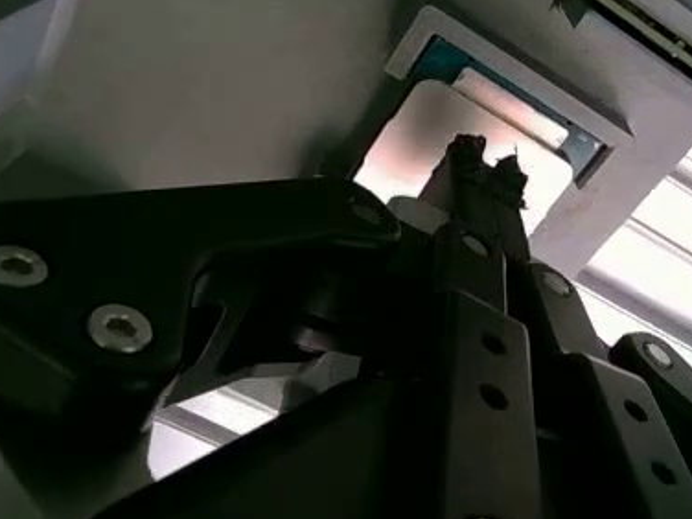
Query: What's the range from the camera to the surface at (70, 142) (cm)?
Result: The camera is 19.2 centimeters from the surface at (70, 142).
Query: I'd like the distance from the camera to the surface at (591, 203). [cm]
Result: Close to 18.1 centimeters.
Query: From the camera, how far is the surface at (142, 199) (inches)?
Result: Looks like 3.8 inches.
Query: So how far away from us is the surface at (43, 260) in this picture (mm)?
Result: Roughly 81 millimeters from the viewpoint.
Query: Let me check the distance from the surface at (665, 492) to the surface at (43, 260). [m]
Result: I'd say 0.072 meters.
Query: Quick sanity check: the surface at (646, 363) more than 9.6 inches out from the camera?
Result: No.
